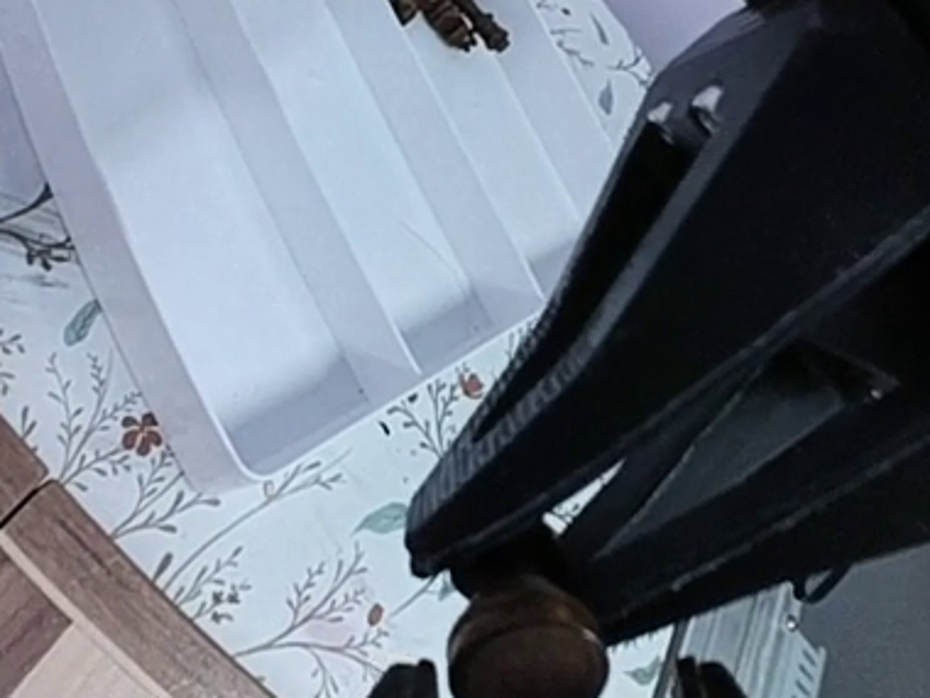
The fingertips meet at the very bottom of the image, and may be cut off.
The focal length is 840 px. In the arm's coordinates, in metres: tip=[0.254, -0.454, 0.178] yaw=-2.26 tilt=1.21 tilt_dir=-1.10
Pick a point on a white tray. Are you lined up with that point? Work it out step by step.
White tray: at (319, 199)
Going straight down, the gripper lands at: (149, 695)
Offset right in the picture ≈ 0.024 m
Offset up in the picture ≈ 0.167 m
Picture right, in the arm's axes = (cos(yaw), sin(yaw)) = (cos(-2.26), sin(-2.26)) = (-0.636, -0.772)
Picture up, in the arm's axes = (-sin(yaw), cos(yaw)) = (0.772, -0.636)
Move = offset right × picture right + offset up × picture up = 0.024 × (-0.636, -0.772) + 0.167 × (0.772, -0.636) = (0.114, -0.125) m
Goal = tip + move = (0.254, -0.454) + (0.114, -0.125) = (0.368, -0.579) m
Length of the move = √(0.114² + (-0.125)²) = 0.169 m
Lined up (within 0.02 m)? 0.169 ≥ 0.02, so no
